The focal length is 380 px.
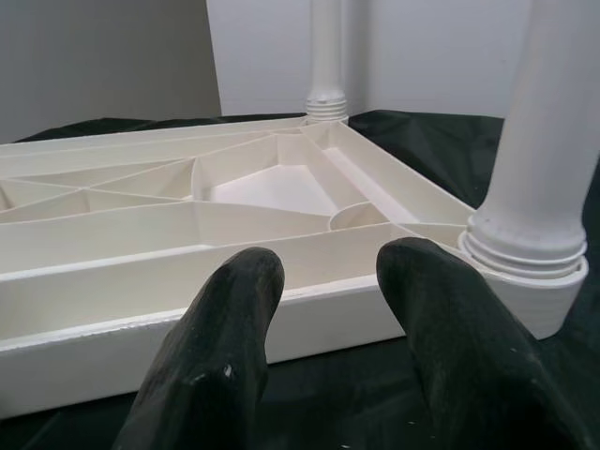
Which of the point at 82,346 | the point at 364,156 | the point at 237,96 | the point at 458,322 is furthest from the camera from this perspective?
the point at 237,96

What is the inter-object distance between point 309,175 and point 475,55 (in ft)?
0.822

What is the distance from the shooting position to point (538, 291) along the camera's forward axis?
0.499 ft

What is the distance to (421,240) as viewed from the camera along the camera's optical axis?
0.303 feet

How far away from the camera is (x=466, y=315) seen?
0.066 meters

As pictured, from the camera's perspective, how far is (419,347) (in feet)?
0.242

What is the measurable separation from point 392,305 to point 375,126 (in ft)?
1.280

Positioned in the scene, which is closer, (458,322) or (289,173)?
(458,322)

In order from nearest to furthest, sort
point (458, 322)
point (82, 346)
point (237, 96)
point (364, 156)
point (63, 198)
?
point (458, 322) → point (82, 346) → point (63, 198) → point (364, 156) → point (237, 96)

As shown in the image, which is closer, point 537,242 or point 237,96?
point 537,242

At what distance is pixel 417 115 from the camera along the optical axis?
0.465 m

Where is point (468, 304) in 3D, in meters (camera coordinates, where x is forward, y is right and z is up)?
(0.067, 0.030, -0.015)

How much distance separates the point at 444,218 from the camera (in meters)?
0.219

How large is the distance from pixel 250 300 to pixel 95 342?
9.7 centimetres

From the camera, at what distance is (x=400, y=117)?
0.465 meters

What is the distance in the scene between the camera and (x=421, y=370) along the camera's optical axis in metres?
0.073

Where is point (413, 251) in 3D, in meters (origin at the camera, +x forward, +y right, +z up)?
(0.087, 0.026, -0.007)

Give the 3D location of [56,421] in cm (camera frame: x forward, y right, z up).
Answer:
(14.2, -9.1, -7.5)

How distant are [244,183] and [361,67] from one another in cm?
24.0

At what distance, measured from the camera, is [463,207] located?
200 mm

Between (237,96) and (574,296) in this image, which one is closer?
(574,296)

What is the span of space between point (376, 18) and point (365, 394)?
432 millimetres

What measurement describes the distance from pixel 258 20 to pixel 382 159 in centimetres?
31.1
